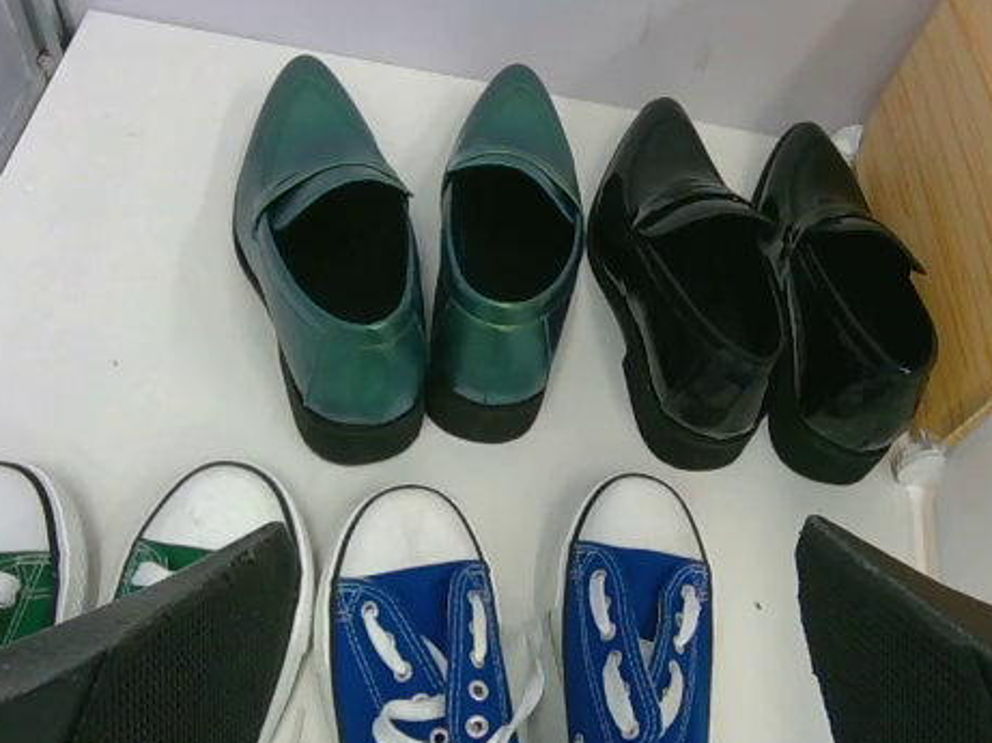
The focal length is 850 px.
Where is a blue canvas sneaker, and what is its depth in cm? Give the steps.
Position in the image: (638, 584)
Edges: (566, 708), (708, 713)
Apparent size = sqrt((708 - 566)**2 + (713 - 708)**2) = 142 px
Physical size ~ 6.9 cm
Depth = focal length * physical size / apparent size = 850 * 6.9 / 142 = 41.3 cm
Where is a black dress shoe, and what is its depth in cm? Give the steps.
Position in the image: (687, 278)
Edges: (612, 305), (764, 261)
Apparent size = sqrt((764 - 612)**2 + (305 - 261)**2) = 158 px
Physical size ~ 10.2 cm
Depth = focal length * physical size / apparent size = 850 * 10.2 / 158 = 54.9 cm
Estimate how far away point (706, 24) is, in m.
0.629
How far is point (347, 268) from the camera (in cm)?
47.6
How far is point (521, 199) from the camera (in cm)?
51.5
